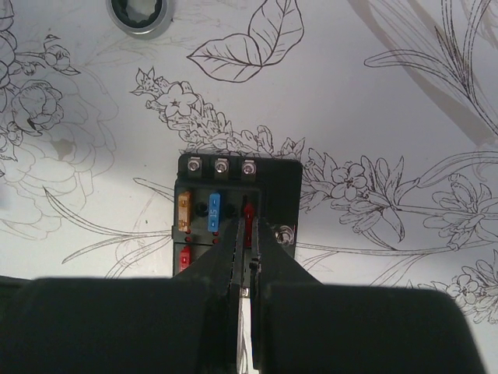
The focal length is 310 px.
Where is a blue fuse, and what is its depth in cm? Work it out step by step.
Pixel: (215, 199)
Edges: (213, 231), (215, 193)
Size in the image = sqrt((215 - 213)^2 + (231 - 193)^2) = 38 px
True size ≈ 2.1 cm
Distance from the camera = focal length * true size / size in the image = 310 * 2.1 / 38 = 17.1 cm
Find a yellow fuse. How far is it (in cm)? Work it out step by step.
Pixel: (184, 198)
Edges: (184, 192), (184, 231)
Size in the image = 231 - 192 = 39 px
True size ≈ 2.2 cm
Distance from the camera = focal length * true size / size in the image = 310 * 2.2 / 39 = 17.5 cm
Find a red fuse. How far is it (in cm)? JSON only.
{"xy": [185, 257], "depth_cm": 17.1}
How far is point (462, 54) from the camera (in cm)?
16.5
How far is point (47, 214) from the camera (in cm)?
18.5
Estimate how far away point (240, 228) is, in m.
0.125
